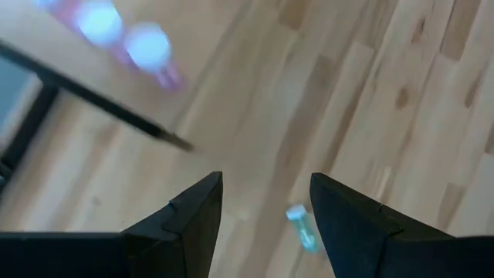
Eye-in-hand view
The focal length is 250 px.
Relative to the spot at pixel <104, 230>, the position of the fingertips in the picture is higher.
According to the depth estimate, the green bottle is 375 mm from the camera.
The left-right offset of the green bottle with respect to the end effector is 63 mm right.
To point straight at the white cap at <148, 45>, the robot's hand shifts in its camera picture up.
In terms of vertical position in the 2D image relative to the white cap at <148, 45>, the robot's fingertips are further down.
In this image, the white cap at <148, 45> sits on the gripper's left.
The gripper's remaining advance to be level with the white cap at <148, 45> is 74 mm.
